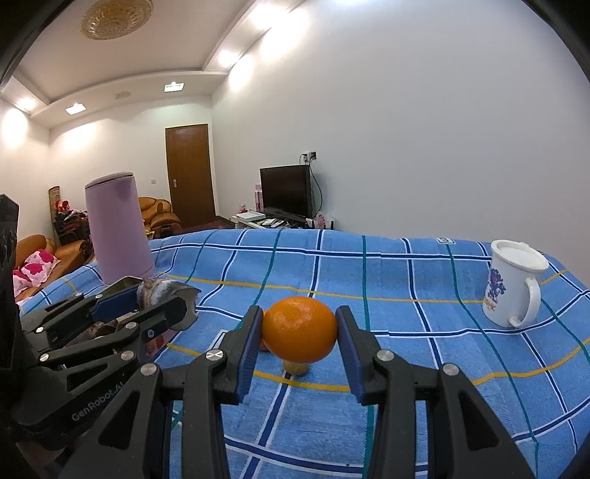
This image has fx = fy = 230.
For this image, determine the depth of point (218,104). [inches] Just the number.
130.8
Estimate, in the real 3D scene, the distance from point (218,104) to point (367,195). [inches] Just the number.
139.9
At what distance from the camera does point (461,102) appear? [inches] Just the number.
29.6
